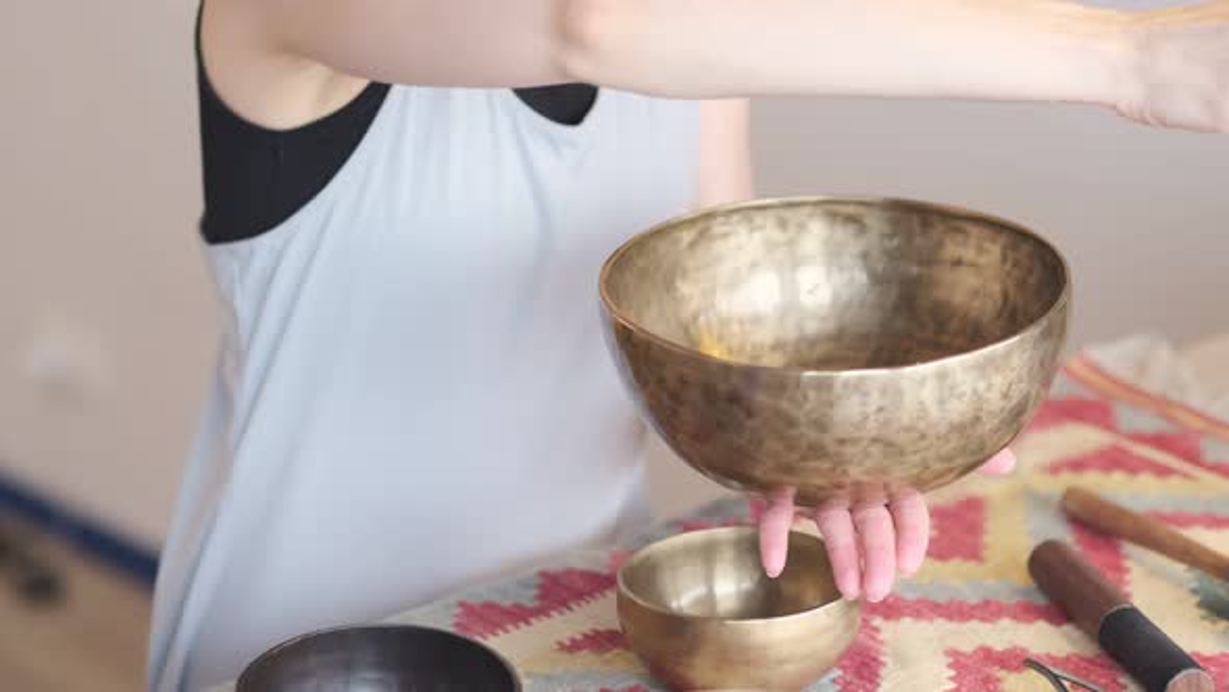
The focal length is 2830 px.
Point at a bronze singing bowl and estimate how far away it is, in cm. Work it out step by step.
Location: (838, 340)
Edge pixels: (609, 340), (1063, 340)
Span in the image = 1063 - 609 = 454 px
Physical span ≈ 23.1 cm
Distance from the camera = focal length × physical span / span in the image = 2830 × 23.1 / 454 = 144.0 cm
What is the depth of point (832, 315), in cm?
151.2
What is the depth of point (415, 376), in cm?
170.1
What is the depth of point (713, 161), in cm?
183.3
